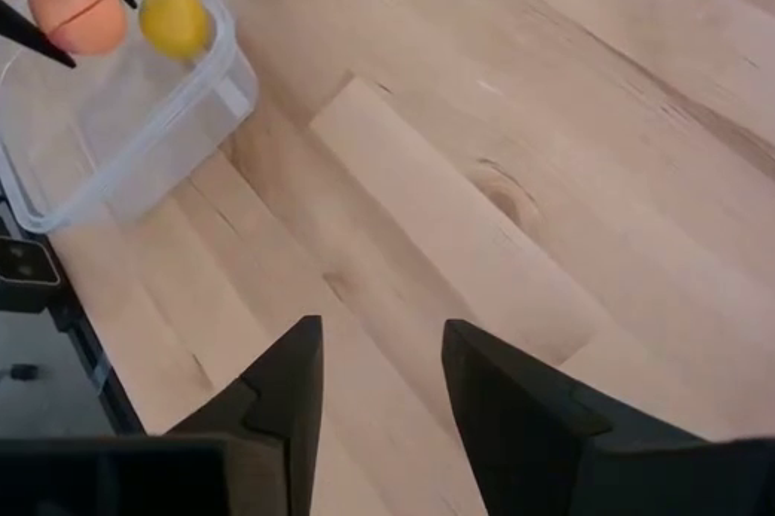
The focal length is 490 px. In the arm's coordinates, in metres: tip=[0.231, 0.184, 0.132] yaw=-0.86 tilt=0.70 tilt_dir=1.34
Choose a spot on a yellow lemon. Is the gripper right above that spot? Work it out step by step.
Yellow lemon: pixel (173, 15)
Spot straight below the gripper: (478, 346)
Offset right in the image ≈ -0.165 m
Offset up in the image ≈ 0.200 m
Image right, in the arm's axes = (cos(yaw), sin(yaw)) = (cos(-0.86), sin(-0.86)) = (0.652, -0.758)
Image up, in the arm's axes = (-sin(yaw), cos(yaw)) = (0.758, 0.652)
Move = offset right · image right + offset up · image up = -0.165 · (0.652, -0.758) + 0.200 · (0.758, 0.652) = (0.044, 0.255) m
Goal = tip + move = (0.231, 0.184) + (0.044, 0.255) = (0.275, 0.439) m
Length of the move = √(0.044² + 0.255²) = 0.259 m
Lined up (within 0.02 m)? 0.259 ≥ 0.02, so no
